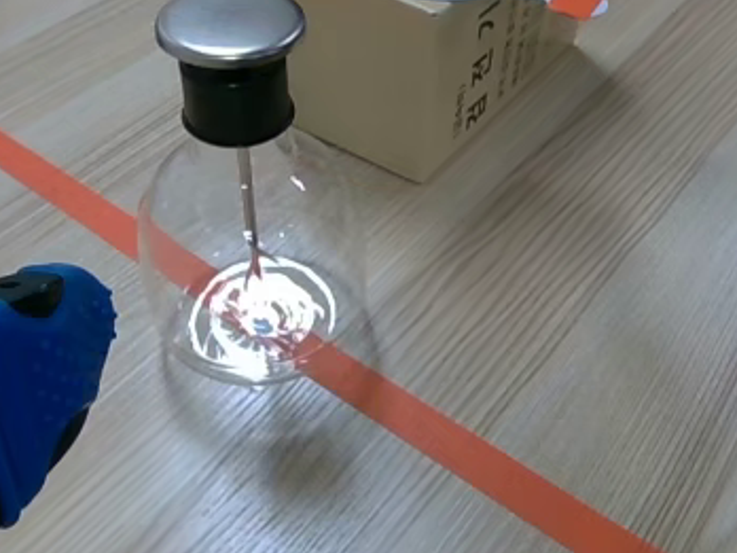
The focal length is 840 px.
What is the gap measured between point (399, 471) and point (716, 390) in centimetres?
14.2

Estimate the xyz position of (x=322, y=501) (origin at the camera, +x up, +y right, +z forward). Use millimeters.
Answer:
(-87, -18, 324)

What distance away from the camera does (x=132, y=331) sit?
1.245ft

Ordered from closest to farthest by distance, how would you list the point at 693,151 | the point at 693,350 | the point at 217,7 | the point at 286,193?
the point at 217,7
the point at 286,193
the point at 693,350
the point at 693,151

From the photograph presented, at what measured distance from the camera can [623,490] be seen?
32.5 centimetres

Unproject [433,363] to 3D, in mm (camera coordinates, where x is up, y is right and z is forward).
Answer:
(-38, 28, 368)

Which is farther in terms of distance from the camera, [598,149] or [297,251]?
[598,149]

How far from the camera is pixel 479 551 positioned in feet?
1.01

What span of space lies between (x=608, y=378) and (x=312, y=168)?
158 mm

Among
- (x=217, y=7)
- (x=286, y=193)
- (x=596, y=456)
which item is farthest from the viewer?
(x=596, y=456)

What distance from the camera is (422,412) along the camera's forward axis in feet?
1.15

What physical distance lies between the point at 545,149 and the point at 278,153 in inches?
8.29

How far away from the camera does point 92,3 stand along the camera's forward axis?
1.880 feet

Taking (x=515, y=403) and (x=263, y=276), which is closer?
(x=263, y=276)

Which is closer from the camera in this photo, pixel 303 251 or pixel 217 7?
pixel 217 7

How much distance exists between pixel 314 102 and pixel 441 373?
178 mm

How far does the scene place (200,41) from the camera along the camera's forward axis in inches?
10.42

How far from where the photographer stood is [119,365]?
0.37 m

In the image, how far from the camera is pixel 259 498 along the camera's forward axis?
0.33 metres

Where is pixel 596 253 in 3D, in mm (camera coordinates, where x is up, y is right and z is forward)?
(12, 113, 411)

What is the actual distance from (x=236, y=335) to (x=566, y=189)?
0.20 metres

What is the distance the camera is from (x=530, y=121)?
18.97 inches

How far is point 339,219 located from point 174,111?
206 mm
